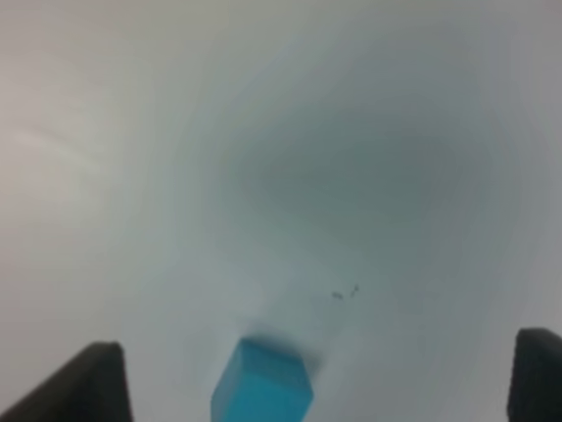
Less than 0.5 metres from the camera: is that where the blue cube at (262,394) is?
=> Yes.
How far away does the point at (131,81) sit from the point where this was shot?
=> 0.293 metres.
